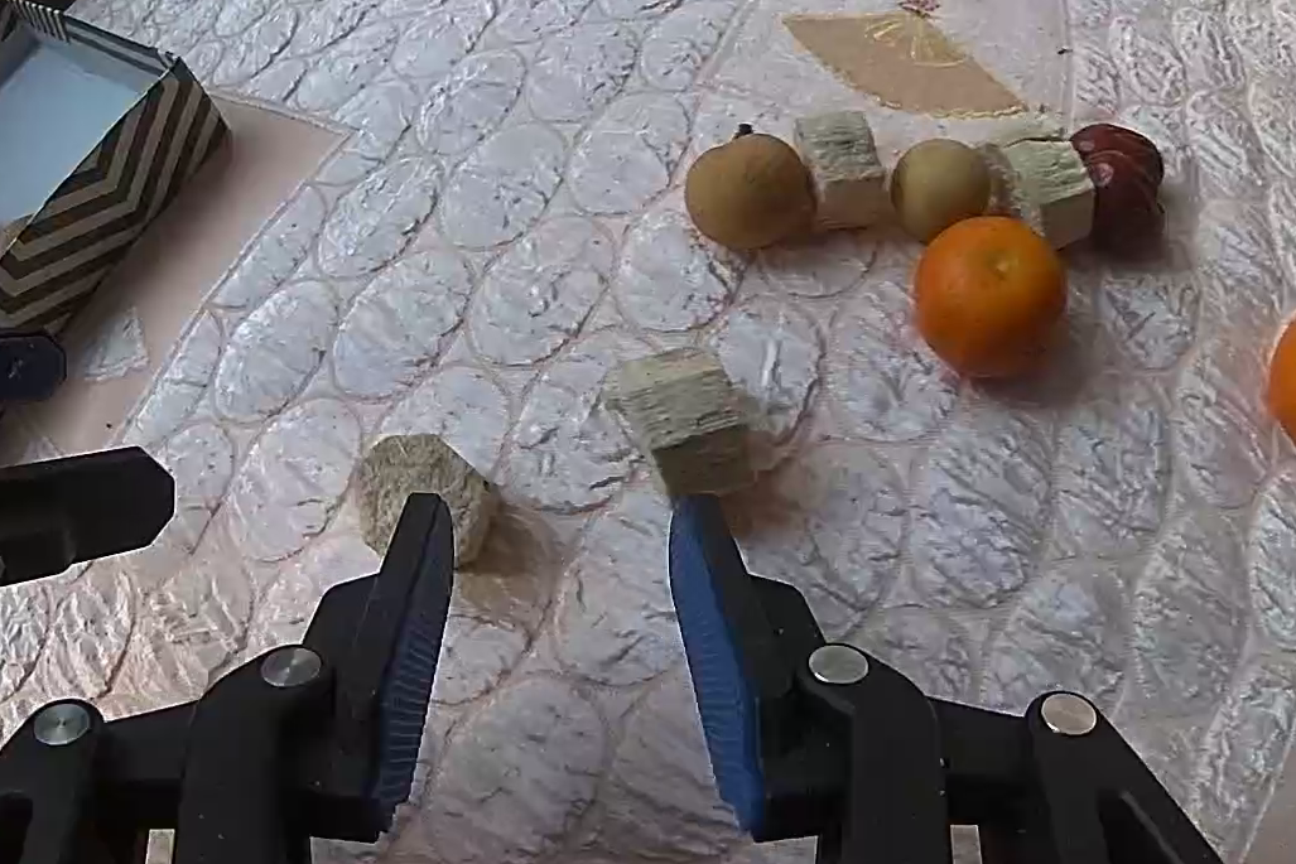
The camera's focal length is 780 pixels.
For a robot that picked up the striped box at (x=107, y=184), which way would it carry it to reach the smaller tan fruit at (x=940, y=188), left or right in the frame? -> right
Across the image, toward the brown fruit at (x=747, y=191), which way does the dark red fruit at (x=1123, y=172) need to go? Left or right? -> left
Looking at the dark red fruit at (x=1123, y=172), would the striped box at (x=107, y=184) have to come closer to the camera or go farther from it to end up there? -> closer
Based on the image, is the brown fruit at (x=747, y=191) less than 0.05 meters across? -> yes
